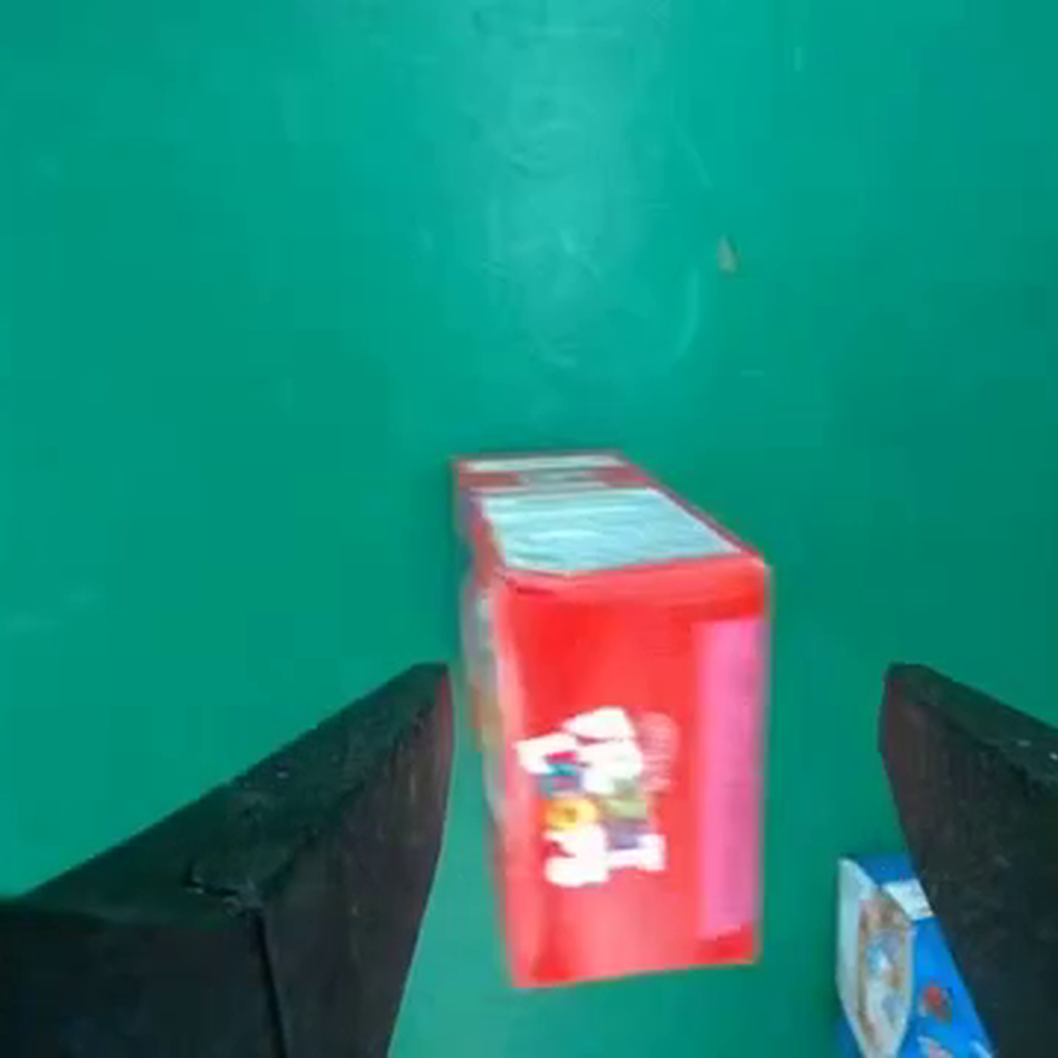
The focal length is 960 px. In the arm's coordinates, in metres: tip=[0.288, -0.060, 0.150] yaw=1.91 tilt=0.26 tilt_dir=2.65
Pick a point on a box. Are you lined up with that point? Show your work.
Box: at (618, 589)
Where the gripper would land: (615, 634)
Error right in the picture: about 0.001 m
Error up in the picture: about 0.006 m
Picture right, in the arm's axes = (cos(yaw), sin(yaw)) = (cos(1.91), sin(1.91)) = (-0.333, 0.943)
Picture up, in the arm's axes = (-sin(yaw), cos(yaw)) = (-0.943, -0.333)
Move = error right * picture right + error up * picture up = 0.001 * (-0.333, 0.943) + 0.006 * (-0.943, -0.333) = (-0.006, -0.001) m
Target = tip + move = (0.288, -0.060) + (-0.006, -0.001) = (0.282, -0.061) m
Length of the move = sqrt((-0.006)^2 + (-0.001)^2) = 0.006 m
Lined up (within 0.02 m)? 0.006 < 0.02, so yes
